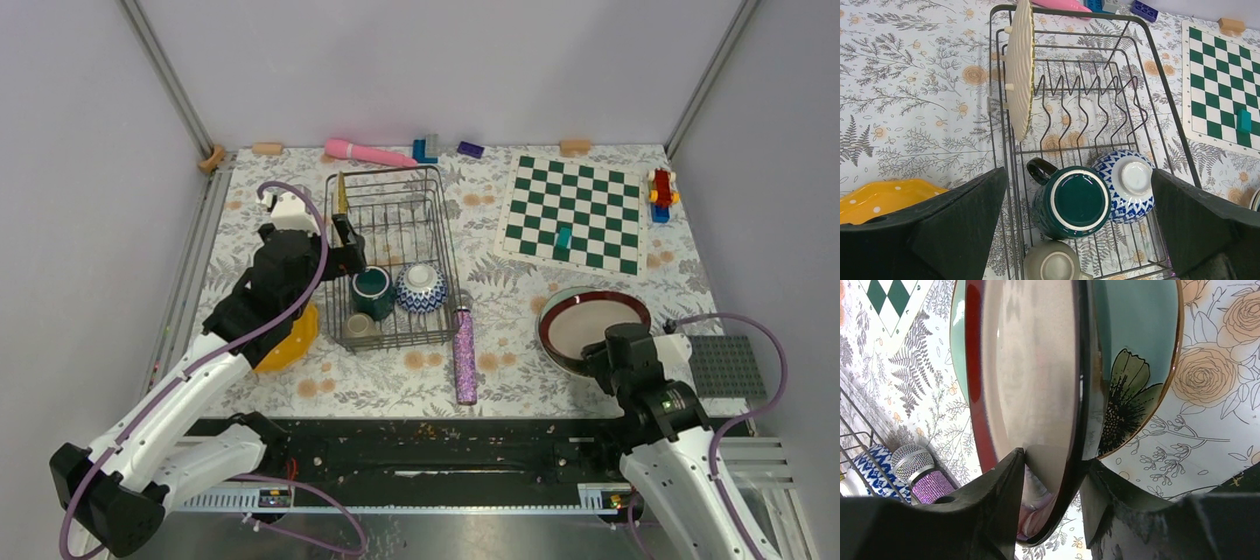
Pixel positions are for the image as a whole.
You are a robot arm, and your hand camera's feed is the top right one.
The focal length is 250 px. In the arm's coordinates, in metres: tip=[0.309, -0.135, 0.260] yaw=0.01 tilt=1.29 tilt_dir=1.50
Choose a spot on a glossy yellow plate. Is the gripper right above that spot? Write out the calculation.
Glossy yellow plate: pixel (884, 195)
Going straight down, the gripper lands at: (1041, 210)
Offset right in the image ≈ -0.194 m
Offset up in the image ≈ 0.020 m
Image right, in the arm's axes = (cos(yaw), sin(yaw)) = (cos(0.01), sin(0.01)) = (1.000, 0.010)
Image up, in the arm's axes = (-sin(yaw), cos(yaw)) = (-0.010, 1.000)
Move = offset right × image right + offset up × image up = -0.194 × (1.000, 0.010) + 0.020 × (-0.010, 1.000) = (-0.194, 0.018) m
New position = tip + move = (0.309, -0.135) + (-0.194, 0.018) = (0.115, -0.117) m
Distance to move = √((-0.194)² + 0.018²) = 0.195 m
Lined up (within 0.02 m)? 0.195 ≥ 0.02, so no
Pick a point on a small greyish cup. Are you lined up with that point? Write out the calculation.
Small greyish cup: pixel (1052, 270)
Going straight down, the gripper lands at: (1041, 210)
Offset right in the image ≈ 0.019 m
Offset up in the image ≈ -0.063 m
Image right, in the arm's axes = (cos(yaw), sin(yaw)) = (cos(0.01), sin(0.01)) = (1.000, 0.010)
Image up, in the arm's axes = (-sin(yaw), cos(yaw)) = (-0.010, 1.000)
Move = offset right × image right + offset up × image up = 0.019 × (1.000, 0.010) + (-0.063) × (-0.010, 1.000) = (0.020, -0.063) m
New position = tip + move = (0.309, -0.135) + (0.020, -0.063) = (0.329, -0.198) m
Distance to move = √(0.020² + (-0.063)²) = 0.066 m
Lined up (within 0.02 m)? 0.066 ≥ 0.02, so no
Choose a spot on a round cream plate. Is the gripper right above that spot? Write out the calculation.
Round cream plate: pixel (1019, 64)
Going straight down, the gripper lands at: (1041, 210)
Offset right in the image ≈ -0.043 m
Offset up in the image ≈ 0.137 m
Image right, in the arm's axes = (cos(yaw), sin(yaw)) = (cos(0.01), sin(0.01)) = (1.000, 0.010)
Image up, in the arm's axes = (-sin(yaw), cos(yaw)) = (-0.010, 1.000)
Move = offset right × image right + offset up × image up = -0.043 × (1.000, 0.010) + 0.137 × (-0.010, 1.000) = (-0.044, 0.137) m
New position = tip + move = (0.309, -0.135) + (-0.044, 0.137) = (0.265, 0.002) m
Distance to move = √((-0.044)² + 0.137²) = 0.144 m
Lined up (within 0.02 m)? 0.144 ≥ 0.02, so no
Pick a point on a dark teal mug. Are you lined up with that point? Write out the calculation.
Dark teal mug: pixel (1077, 201)
Going straight down, the gripper lands at: (1041, 210)
Offset right in the image ≈ 0.038 m
Offset up in the image ≈ 0.010 m
Image right, in the arm's axes = (cos(yaw), sin(yaw)) = (cos(0.01), sin(0.01)) = (1.000, 0.010)
Image up, in the arm's axes = (-sin(yaw), cos(yaw)) = (-0.010, 1.000)
Move = offset right × image right + offset up × image up = 0.038 × (1.000, 0.010) + 0.010 × (-0.010, 1.000) = (0.038, 0.010) m
New position = tip + move = (0.309, -0.135) + (0.038, 0.010) = (0.347, -0.125) m
Distance to move = √(0.038² + 0.010²) = 0.039 m
Lined up (within 0.02 m)? 0.039 ≥ 0.02, so no
